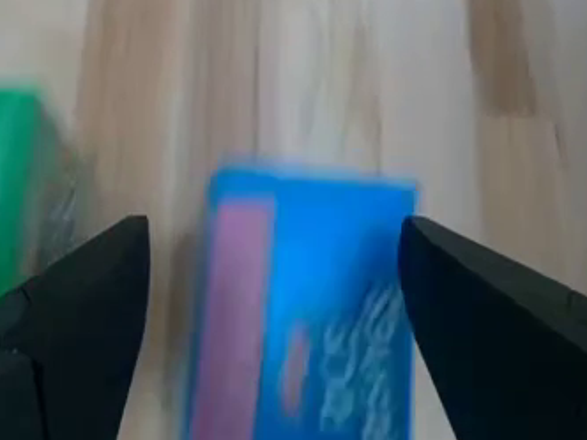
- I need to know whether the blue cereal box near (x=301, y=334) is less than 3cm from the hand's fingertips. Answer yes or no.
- Yes
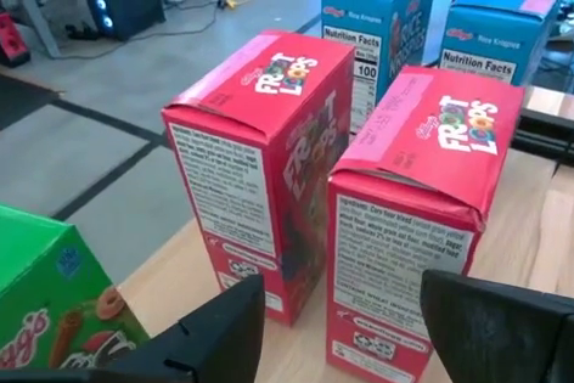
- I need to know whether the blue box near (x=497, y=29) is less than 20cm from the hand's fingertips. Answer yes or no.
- Yes
